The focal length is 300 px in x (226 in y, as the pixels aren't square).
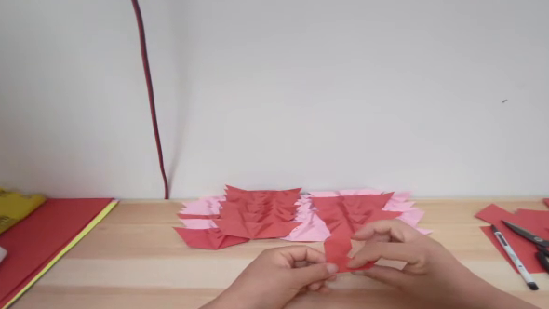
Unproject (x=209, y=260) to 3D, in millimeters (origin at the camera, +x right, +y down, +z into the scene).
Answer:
(-91, 187, 375)

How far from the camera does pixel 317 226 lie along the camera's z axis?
41.0 cm

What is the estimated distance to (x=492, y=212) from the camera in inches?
16.05

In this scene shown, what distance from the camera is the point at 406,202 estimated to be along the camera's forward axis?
0.445 meters

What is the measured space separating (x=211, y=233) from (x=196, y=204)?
0.316ft

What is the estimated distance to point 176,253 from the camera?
393 mm

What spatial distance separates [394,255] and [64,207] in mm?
557

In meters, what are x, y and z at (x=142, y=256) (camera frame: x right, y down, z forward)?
(-0.186, 0.185, 0.397)

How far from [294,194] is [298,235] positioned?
0.351 feet

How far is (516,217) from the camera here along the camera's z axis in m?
0.388

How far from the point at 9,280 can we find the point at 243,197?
0.335m

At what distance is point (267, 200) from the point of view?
46.2cm

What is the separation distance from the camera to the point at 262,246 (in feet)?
1.291

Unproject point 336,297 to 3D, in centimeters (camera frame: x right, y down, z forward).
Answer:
(6.8, 21.3, 29.0)

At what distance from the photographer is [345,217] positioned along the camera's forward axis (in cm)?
40.8

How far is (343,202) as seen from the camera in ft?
1.454
